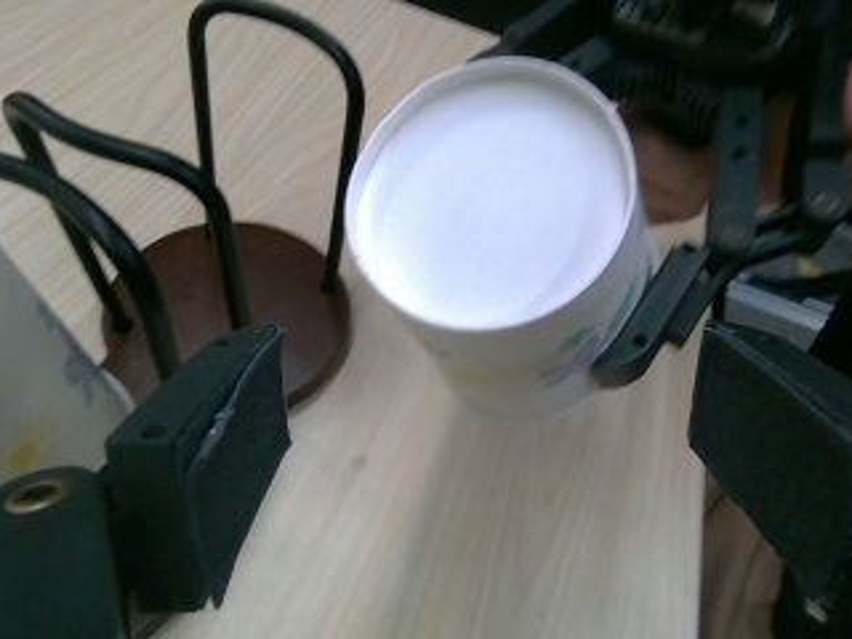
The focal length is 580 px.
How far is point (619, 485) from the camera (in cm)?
25.8
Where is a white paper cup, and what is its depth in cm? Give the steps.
Location: (501, 240)
Endpoints: (405, 318), (629, 141)
Span in pixels = √((629 − 405)² + (318 − 141)²) = 285 px
Real span ≈ 4.9 cm
Depth = focal length × real span ÷ span in pixels = 580 × 4.9 ÷ 285 = 10.0 cm
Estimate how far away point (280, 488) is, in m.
0.228
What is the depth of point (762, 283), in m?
1.387
